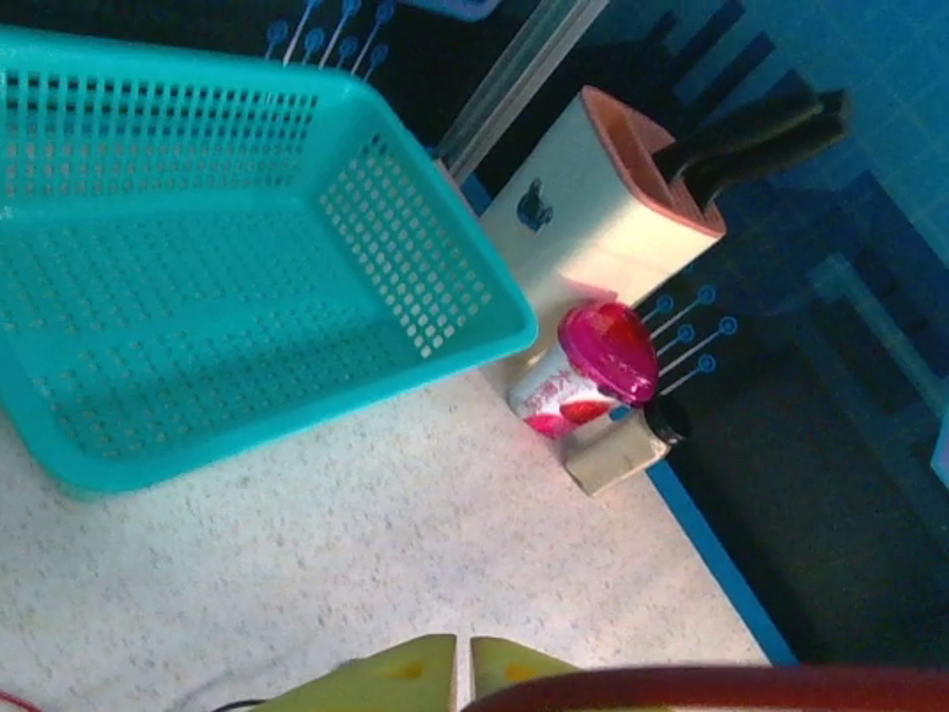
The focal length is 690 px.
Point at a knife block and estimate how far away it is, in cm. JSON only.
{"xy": [585, 225], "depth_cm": 52.1}
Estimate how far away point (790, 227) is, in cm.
60.4
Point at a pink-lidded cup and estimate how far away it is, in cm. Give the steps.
Pixel: (601, 362)
Edges: (508, 396), (651, 338)
Apparent size = sqrt((651 - 508)^2 + (396 - 338)^2) = 154 px
Real size ≈ 13.0 cm
Distance = focal length * real size / apparent size = 690 * 13.0 / 154 = 58.2 cm
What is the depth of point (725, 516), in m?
0.709
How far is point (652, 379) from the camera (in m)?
0.552
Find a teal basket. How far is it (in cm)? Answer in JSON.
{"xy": [188, 255], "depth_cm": 48.6}
